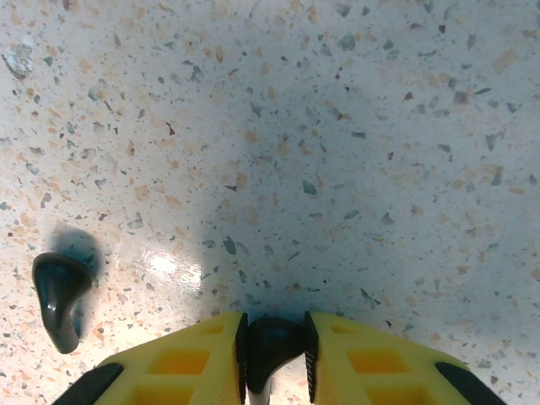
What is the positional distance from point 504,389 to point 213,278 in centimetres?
8.7

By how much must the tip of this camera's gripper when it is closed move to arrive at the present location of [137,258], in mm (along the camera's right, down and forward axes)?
(-40, -20, 1)

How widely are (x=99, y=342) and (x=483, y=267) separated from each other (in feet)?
0.371

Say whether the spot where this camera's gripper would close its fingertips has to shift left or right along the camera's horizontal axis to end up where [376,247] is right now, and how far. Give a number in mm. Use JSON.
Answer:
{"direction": "right", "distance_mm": 26}

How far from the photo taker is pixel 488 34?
72 mm

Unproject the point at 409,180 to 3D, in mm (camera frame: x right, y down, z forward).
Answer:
(34, -6, 81)

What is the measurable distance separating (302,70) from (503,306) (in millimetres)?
80

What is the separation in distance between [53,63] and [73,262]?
0.052 metres

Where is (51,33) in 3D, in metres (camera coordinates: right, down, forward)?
(-0.055, -0.043, 0.082)

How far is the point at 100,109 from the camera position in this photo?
0.085m

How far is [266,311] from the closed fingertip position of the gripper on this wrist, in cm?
0.5

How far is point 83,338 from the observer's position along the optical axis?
0.336 feet

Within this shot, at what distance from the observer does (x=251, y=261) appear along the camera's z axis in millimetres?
90

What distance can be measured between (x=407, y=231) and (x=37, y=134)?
10.2cm

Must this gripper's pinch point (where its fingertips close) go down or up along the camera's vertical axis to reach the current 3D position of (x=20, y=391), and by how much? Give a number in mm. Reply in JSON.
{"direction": "down", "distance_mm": 28}

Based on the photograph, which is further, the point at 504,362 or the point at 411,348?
the point at 504,362

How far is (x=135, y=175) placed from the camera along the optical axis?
3.48 inches

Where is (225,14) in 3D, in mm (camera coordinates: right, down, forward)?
(-11, -45, 77)

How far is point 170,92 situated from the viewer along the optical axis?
82mm

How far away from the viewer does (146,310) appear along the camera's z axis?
0.320 feet

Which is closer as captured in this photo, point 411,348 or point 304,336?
point 411,348

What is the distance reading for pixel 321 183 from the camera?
0.084 metres

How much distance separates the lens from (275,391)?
0.326ft

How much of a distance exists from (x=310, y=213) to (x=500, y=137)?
0.157 ft
